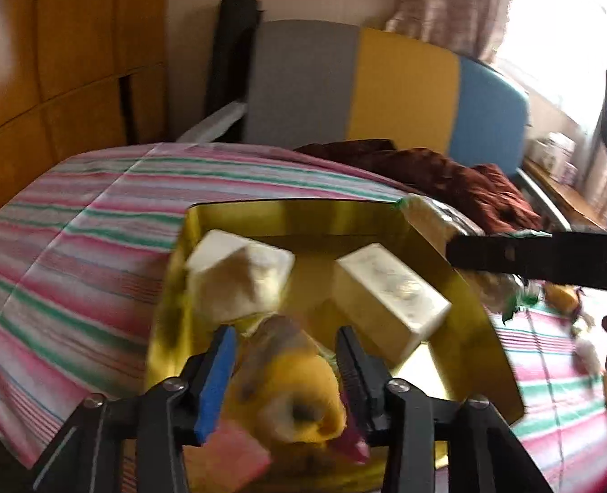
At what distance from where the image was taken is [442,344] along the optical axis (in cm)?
24.3

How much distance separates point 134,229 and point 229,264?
202mm

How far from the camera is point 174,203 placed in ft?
1.224

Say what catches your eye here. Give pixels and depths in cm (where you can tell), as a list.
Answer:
- gold tin box [457, 285]: 25.2 cm
- striped tablecloth [59, 259]: 26.1 cm
- pink packet [231, 458]
- yellow plush toy [290, 394]

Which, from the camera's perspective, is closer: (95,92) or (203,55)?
(95,92)

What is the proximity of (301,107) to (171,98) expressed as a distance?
764 millimetres

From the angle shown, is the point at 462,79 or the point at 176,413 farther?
the point at 462,79

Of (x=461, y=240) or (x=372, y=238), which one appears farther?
(x=372, y=238)

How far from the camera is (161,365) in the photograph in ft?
0.551

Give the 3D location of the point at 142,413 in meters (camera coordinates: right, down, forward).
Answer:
(-0.044, 0.046, 0.057)

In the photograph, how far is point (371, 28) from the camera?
2.434ft

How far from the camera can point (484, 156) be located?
2.872 feet

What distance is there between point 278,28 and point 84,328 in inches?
41.58

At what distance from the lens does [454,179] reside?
17.04 inches

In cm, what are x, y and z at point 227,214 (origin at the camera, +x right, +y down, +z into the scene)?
(-8.5, -3.6, 30.2)

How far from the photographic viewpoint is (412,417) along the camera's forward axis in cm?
6.2

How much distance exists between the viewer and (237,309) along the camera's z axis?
0.685 ft

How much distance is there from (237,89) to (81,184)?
2.449 feet
